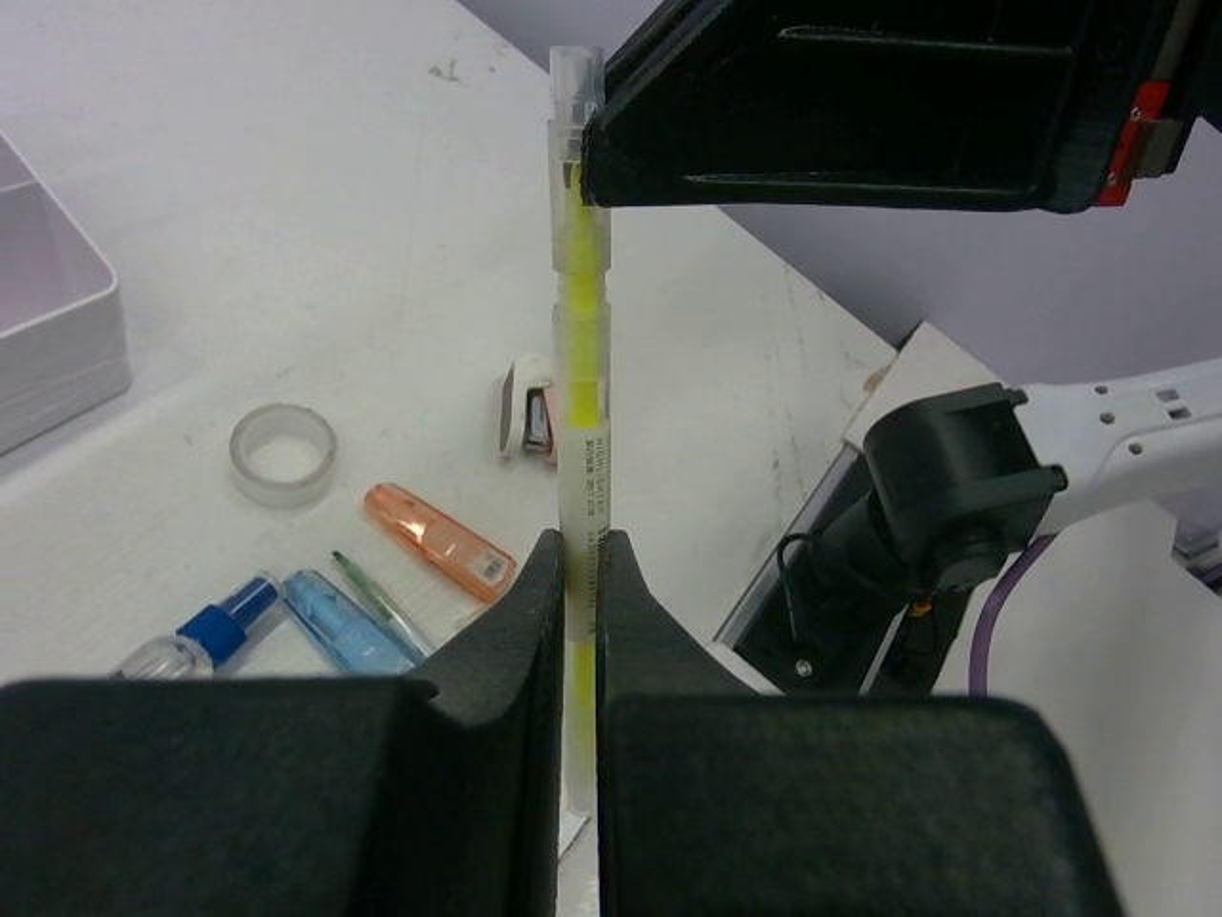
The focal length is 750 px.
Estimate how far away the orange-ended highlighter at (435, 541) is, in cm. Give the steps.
Real size ≈ 2.4 cm
Edge pixels: (425, 558), (451, 518)
Size in the image = √((451 − 425)² + (558 − 518)²) = 48 px
Distance = focal length × real size / size in the image = 750 × 2.4 / 48 = 37.5 cm
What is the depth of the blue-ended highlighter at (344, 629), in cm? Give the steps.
Real size ≈ 2.4 cm
Edge pixels: (326, 652), (361, 609)
Size in the image = √((361 − 326)² + (652 − 609)²) = 55 px
Distance = focal length × real size / size in the image = 750 × 2.4 / 55 = 32.7 cm
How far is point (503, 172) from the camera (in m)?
0.570
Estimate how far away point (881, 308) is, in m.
0.673
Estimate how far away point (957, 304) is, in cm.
63.5
